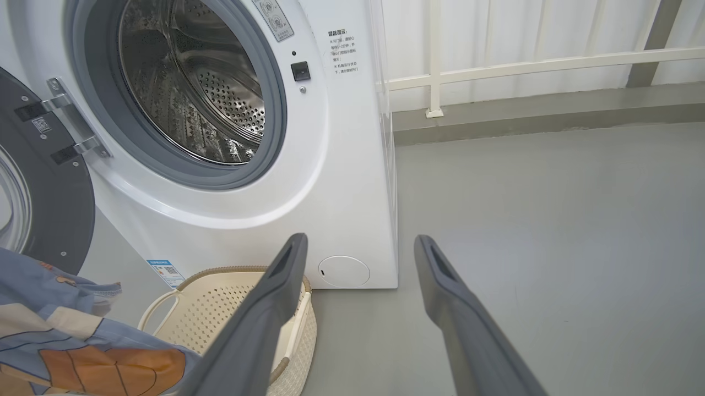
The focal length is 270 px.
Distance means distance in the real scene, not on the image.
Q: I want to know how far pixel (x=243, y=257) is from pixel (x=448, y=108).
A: about 103.4 cm
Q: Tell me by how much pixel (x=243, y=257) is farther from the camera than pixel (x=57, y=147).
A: about 16.1 cm
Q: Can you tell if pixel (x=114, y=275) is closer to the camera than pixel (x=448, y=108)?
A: yes
